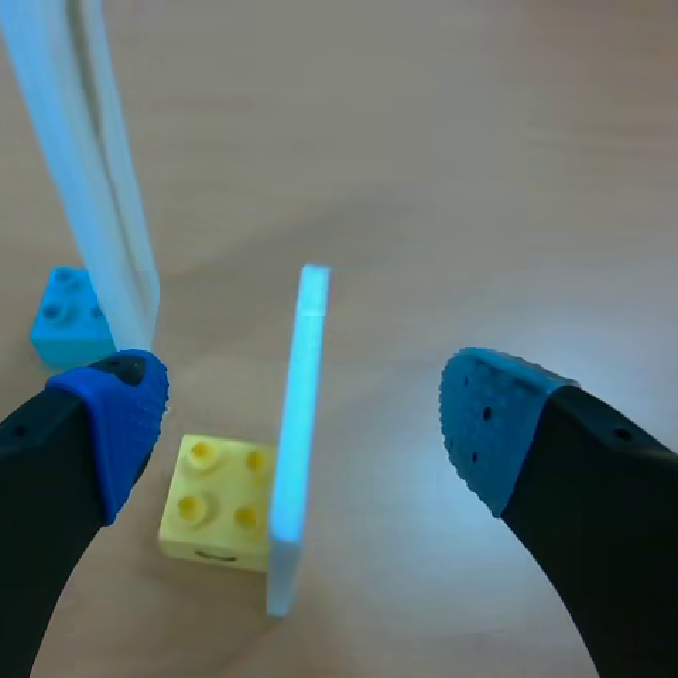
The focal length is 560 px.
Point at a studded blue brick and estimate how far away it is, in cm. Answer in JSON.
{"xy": [68, 335], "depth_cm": 18.3}
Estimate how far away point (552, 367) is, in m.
0.199
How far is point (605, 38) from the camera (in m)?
0.321
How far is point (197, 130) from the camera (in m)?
0.269
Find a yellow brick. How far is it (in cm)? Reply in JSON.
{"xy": [219, 495], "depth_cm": 15.2}
